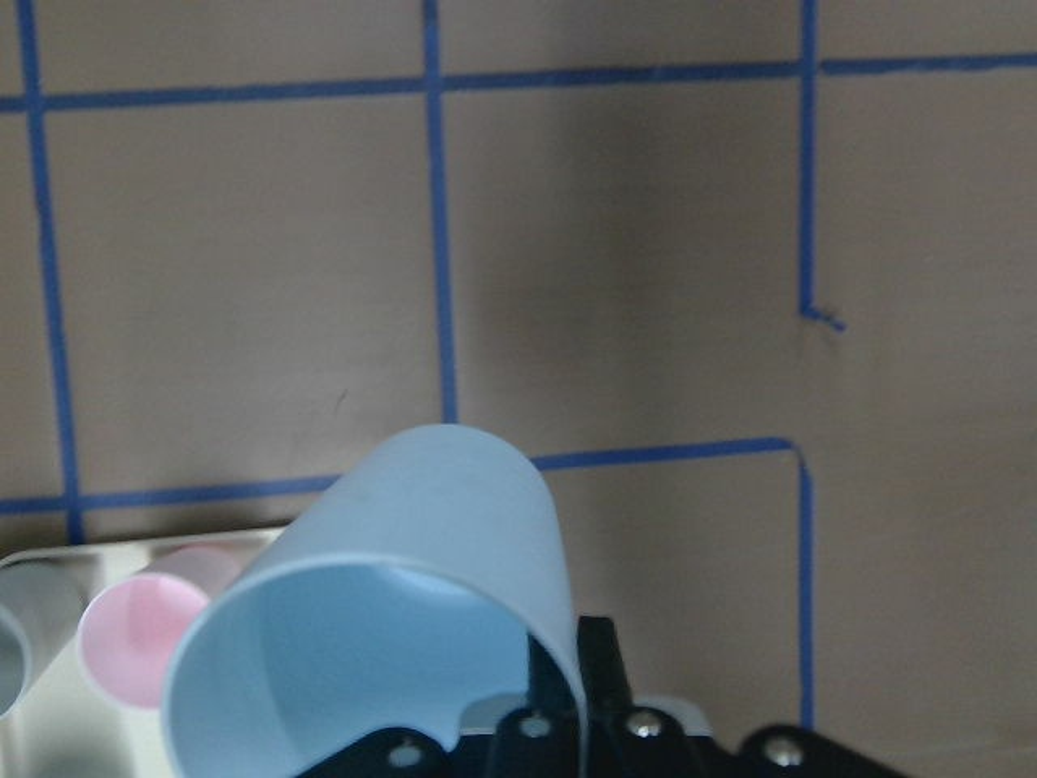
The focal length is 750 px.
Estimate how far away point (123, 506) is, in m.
0.478
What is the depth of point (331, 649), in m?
0.177
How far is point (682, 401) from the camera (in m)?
0.503
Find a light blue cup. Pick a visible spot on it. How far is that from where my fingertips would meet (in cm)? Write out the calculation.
Where the fingertips would meet: at (580, 661), depth ≈ 16.0 cm
Light blue cup: at (391, 608), depth ≈ 19.2 cm
Ahead = object depth − fingertip depth = 19.2 − 16.0 = 3.2 cm
Right of the fingertips ≈ -4.6 cm
Down from the fingertips ≈ -0.2 cm
Distance = √(ahead² + right² + down²) = √(3.2² + (-4.6)² + (-0.2)²) = 5.6 cm
